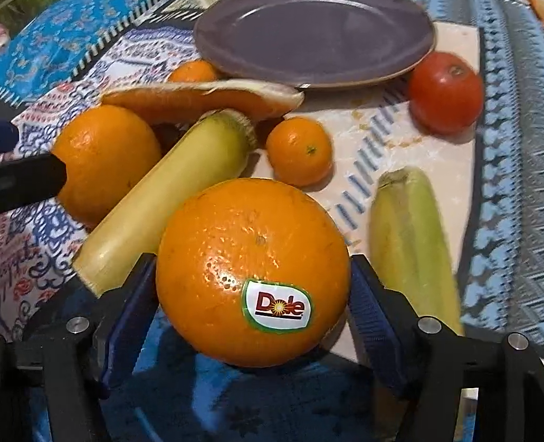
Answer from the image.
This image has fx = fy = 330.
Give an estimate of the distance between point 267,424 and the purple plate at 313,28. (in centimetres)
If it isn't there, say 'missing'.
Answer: About 26.7 cm.
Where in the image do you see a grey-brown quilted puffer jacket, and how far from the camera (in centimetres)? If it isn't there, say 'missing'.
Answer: missing
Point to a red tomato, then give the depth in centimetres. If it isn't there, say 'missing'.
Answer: 444,99, 15.6 cm
